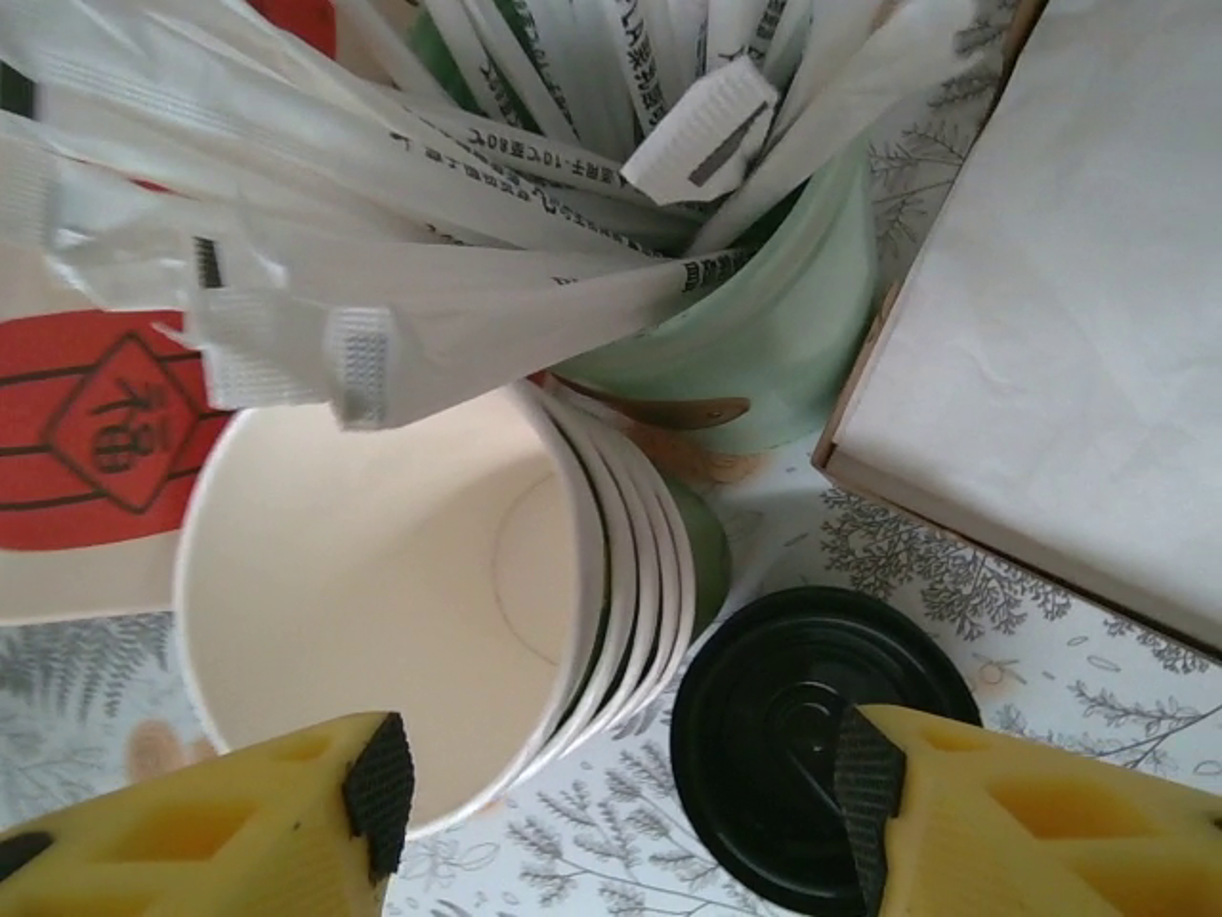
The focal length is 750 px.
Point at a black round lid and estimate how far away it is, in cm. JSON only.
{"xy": [766, 692], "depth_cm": 24.6}
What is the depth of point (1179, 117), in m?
0.210
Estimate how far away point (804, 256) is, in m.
0.145
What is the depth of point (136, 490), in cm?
14.4
